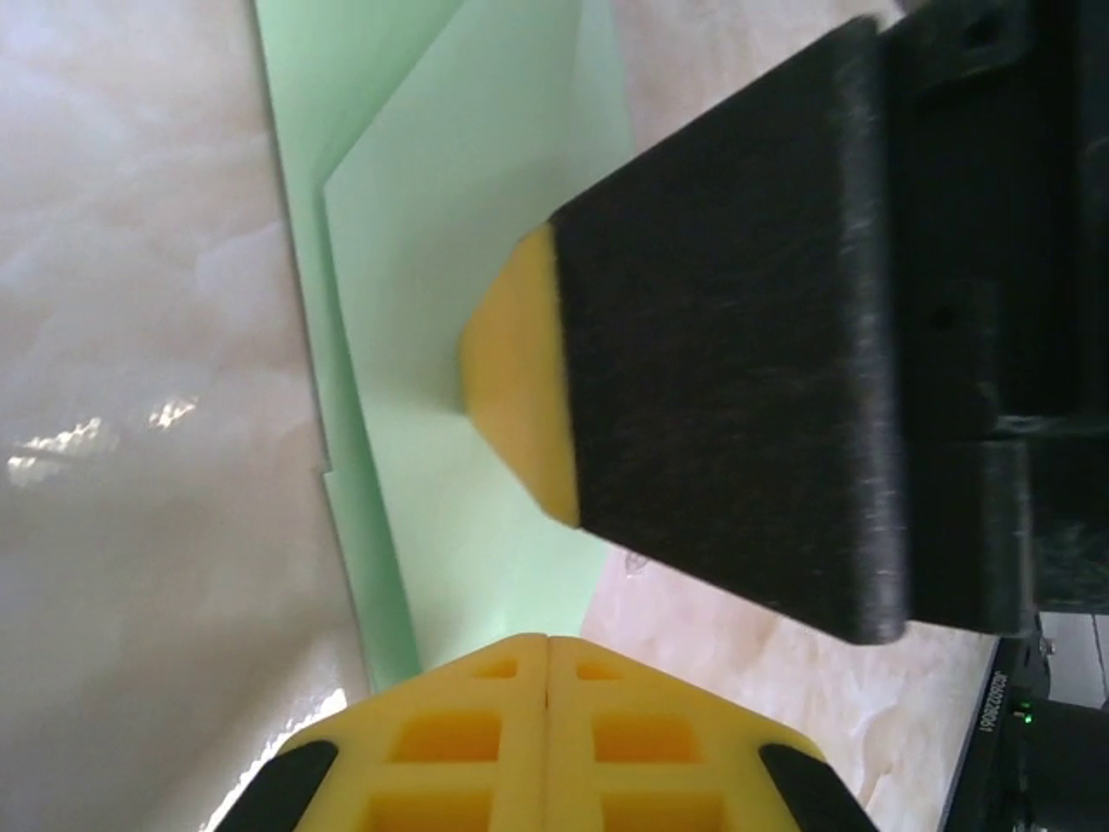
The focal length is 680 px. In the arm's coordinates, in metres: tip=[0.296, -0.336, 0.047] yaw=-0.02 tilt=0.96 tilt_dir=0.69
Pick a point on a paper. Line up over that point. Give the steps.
Paper: at (506, 122)
Where the gripper would land: (409, 637)
Gap right in the image ≈ 0.019 m
Gap up in the image ≈ 0.099 m
Image right, in the arm's axes = (cos(yaw), sin(yaw)) = (cos(-0.02), sin(-0.02)) = (1.000, -0.020)
Image up, in the arm's axes = (-sin(yaw), cos(yaw)) = (0.020, 1.000)
Move = gap right × image right + gap up × image up = 0.019 × (1.000, -0.020) + 0.099 × (0.020, 1.000) = (0.021, 0.099) m
Target = tip + move = (0.296, -0.336) + (0.021, 0.099) = (0.317, -0.237) m
Distance to move = √(0.021² + 0.099²) = 0.101 m
Lined up already (within 0.02 m)? 0.101 ≥ 0.02, so no
